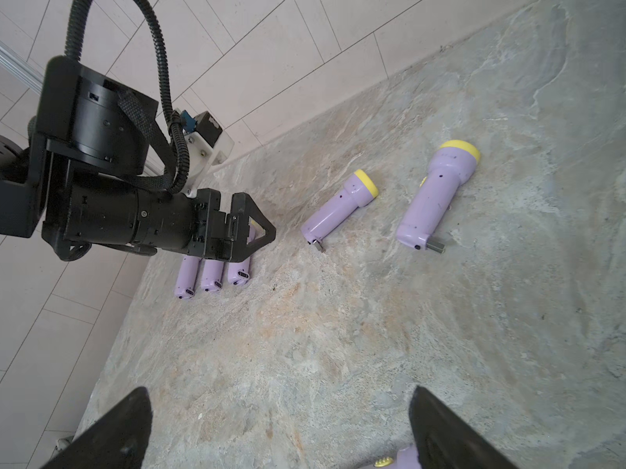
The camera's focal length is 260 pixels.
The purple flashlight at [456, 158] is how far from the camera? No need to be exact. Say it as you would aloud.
Two hundred ninety-five millimetres.
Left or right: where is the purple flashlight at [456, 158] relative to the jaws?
Right.
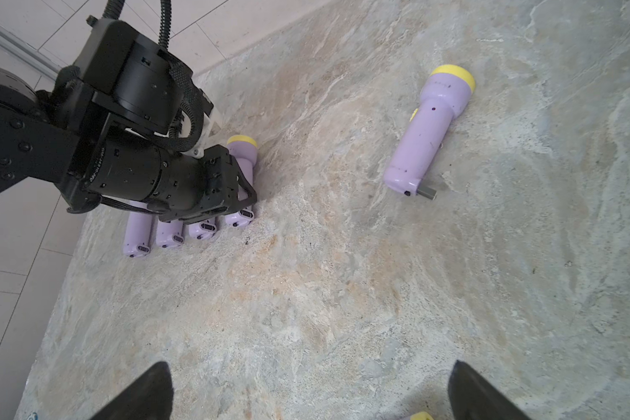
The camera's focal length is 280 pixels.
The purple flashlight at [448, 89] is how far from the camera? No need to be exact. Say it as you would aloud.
Two hundred seventy-nine millimetres.
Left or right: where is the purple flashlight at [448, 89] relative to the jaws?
Right.
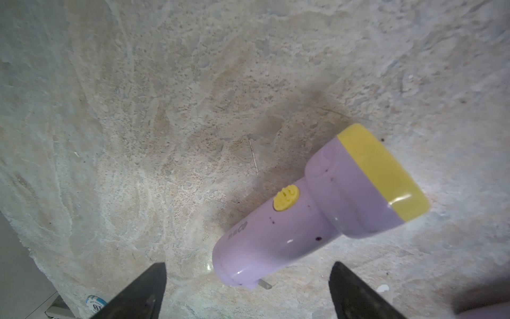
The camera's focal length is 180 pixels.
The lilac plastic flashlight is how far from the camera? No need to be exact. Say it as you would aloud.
Seventy-seven millimetres.
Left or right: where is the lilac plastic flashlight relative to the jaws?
Right.
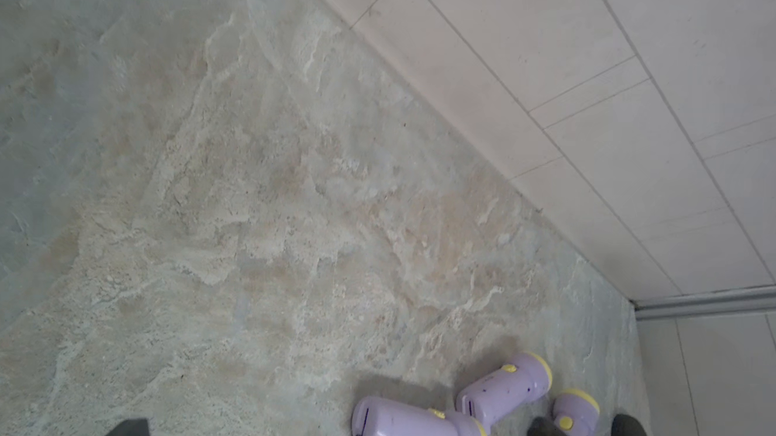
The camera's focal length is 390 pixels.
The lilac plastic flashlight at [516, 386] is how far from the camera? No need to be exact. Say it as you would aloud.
Three hundred eighty-eight millimetres.
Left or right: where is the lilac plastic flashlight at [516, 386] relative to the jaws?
Right.
